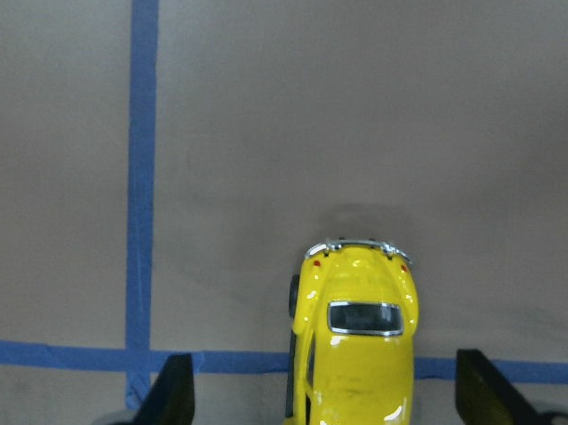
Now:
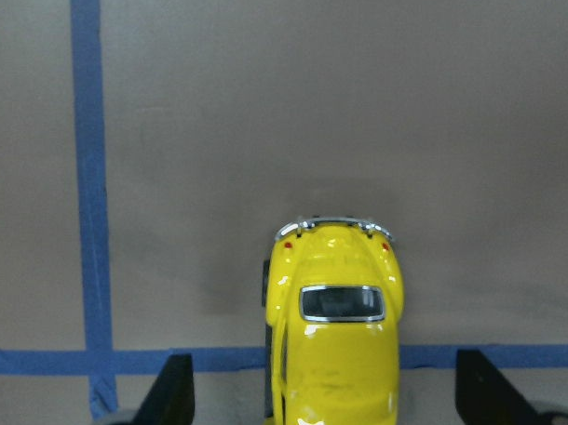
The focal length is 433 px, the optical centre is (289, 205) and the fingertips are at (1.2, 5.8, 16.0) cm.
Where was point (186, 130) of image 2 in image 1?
[228, 155]
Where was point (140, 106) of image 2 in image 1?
[188, 133]
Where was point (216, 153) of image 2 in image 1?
[254, 177]
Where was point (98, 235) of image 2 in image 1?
[143, 246]
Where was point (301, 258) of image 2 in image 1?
[328, 276]
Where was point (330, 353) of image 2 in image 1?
[353, 362]
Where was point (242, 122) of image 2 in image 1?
[279, 150]
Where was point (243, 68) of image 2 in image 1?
[282, 102]
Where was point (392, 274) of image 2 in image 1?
[409, 293]
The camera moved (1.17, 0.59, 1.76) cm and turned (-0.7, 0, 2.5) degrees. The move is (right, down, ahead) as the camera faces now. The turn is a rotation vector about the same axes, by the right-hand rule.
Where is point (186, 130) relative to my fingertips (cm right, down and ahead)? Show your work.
In image 1: (228, 155)
Lens distortion: small
With the camera's turn undone = (228, 155) rotated by (0.7, 0, -2.5) degrees = (226, 152)
Disparity in x = 226 - 186 = 40 px
Pixels from centre = 226 - 289 = -63 px
Depth = (focal length * move right - pixels from centre * move ahead) / disparity = (433 * 1.17 - (-63) * 1.76) / 40 = (506.61 - (-110.88)) / 40 = 617.49 / 40 = 15.4 cm
Right of the camera = (x - centre x) * depth / focal length = (186 - 289) * 15.4 / 433 = -3.7 cm
Down from the camera = (y - centre y) * depth / focal length = (130 - 205) * 15.4 / 433 = -2.7 cm
Offset = (right, down, depth) - fingertips = (-3.7, -2.7, 15.4) - (1.2, 5.8, 16.0) = (-4.9, -8.5, -0.6) cm
Between the fingers? no
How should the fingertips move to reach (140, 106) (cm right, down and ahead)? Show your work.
In image 1: (188, 133)
Lens distortion: small
With the camera's turn undone = (188, 133) rotated by (0.7, 0, -2.5) degrees = (185, 132)
Disparity in x = 185 - 140 = 45 px
Pixels from centre = 185 - 289 = -104 px
Depth = (focal length * move right - pixels from centre * move ahead) / disparity = (433 * 1.17 - (-104) * 1.76) / 45 = (506.61 - (-183.04)) / 45 = 689.65 / 45 = 15.3 cm
Right of the camera = (x - centre x) * depth / focal length = (140 - 289) * 15.3 / 433 = -5.3 cm
Down from the camera = (y - centre y) * depth / focal length = (106 - 205) * 15.3 / 433 = -3.5 cm
Offset = (right, down, depth) - fingertips = (-5.3, -3.5, 15.3) - (1.2, 5.8, 16.0) = (-6.5, -9.3, -0.7) cm
Between the fingers? no
